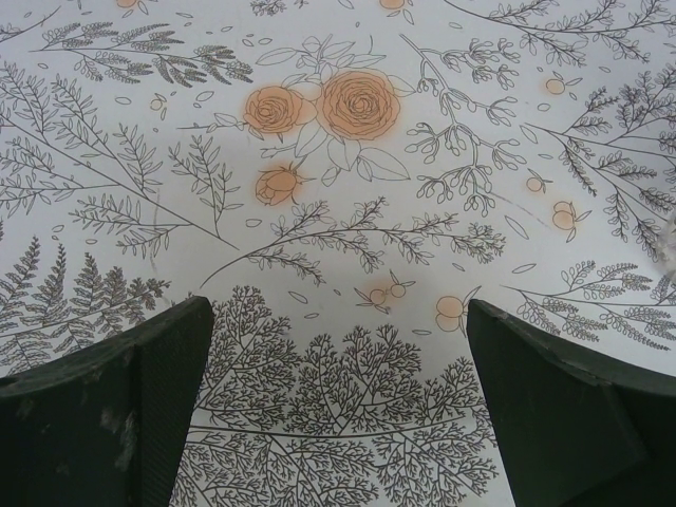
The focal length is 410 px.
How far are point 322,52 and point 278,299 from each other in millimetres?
126

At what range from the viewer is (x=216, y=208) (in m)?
0.185

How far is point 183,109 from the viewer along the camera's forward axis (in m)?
0.199

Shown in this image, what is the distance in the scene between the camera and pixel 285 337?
0.558 ft

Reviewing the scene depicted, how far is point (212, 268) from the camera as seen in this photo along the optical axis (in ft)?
0.584

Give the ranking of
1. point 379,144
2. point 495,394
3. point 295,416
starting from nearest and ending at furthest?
point 495,394 < point 295,416 < point 379,144

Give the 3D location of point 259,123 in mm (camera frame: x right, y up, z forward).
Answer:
(-35, 62, 196)

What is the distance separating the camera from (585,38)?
0.208 meters

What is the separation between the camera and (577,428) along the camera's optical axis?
8.0 cm

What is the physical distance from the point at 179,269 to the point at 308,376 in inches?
2.83

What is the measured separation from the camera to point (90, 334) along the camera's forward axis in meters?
0.171

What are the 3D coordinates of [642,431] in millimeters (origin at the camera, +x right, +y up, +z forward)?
(49, -28, 64)

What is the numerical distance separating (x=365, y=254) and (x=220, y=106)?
3.98 inches

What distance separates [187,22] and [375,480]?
0.232m

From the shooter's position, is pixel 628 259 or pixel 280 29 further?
pixel 280 29

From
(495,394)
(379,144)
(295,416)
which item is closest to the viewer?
(495,394)

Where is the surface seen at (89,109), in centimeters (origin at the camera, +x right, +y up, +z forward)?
(-11.9, 7.0, 19.9)

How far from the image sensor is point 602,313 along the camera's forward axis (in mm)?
172

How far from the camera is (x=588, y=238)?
0.593 ft

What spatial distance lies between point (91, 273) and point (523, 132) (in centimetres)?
20.6

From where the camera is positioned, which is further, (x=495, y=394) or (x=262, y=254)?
(x=262, y=254)

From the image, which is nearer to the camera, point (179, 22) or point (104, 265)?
point (104, 265)

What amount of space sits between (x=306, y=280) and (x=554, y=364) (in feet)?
0.351
